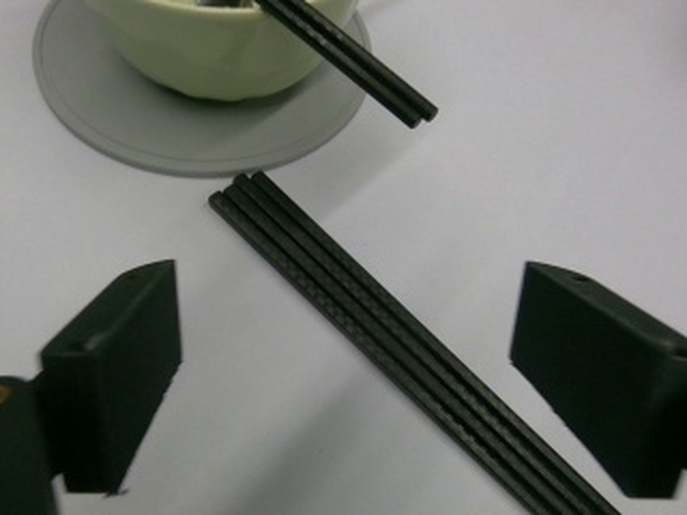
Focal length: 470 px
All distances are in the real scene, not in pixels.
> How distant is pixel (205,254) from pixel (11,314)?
Somewhere around 7 cm.
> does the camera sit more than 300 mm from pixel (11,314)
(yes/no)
no
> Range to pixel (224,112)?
Roughly 20 cm.
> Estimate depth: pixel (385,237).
It's roughly 19 cm from the lens.
